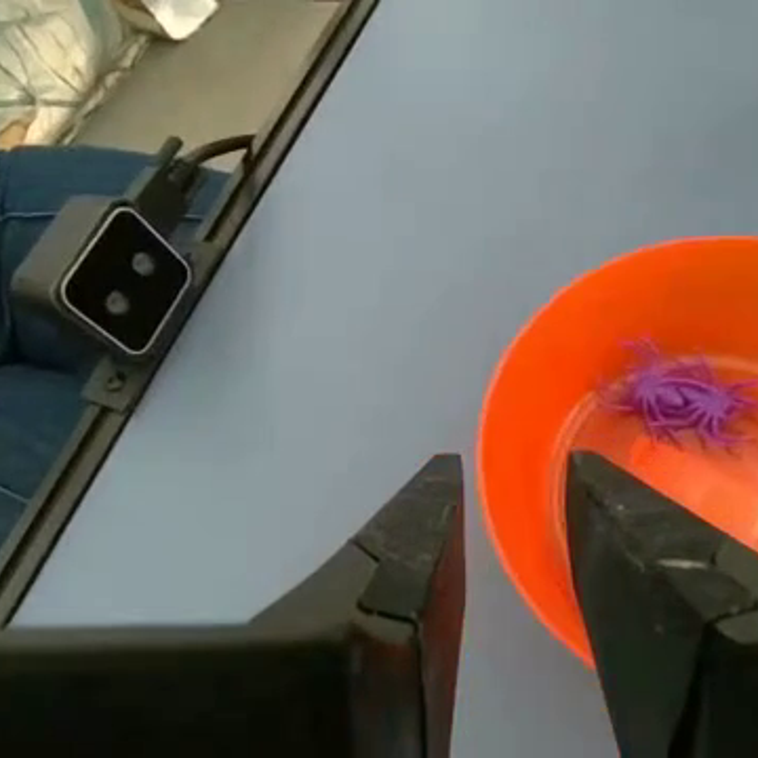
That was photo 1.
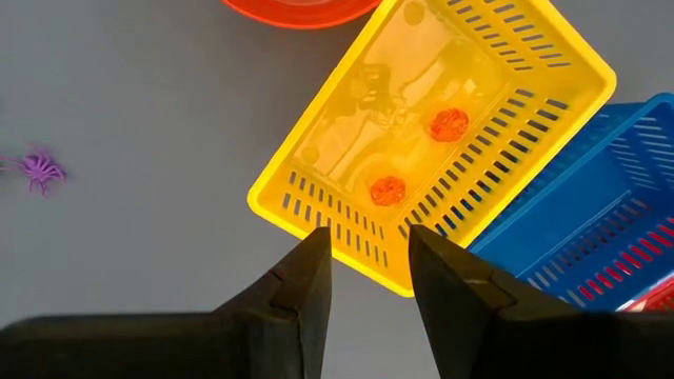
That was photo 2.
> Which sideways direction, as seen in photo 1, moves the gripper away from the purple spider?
Left
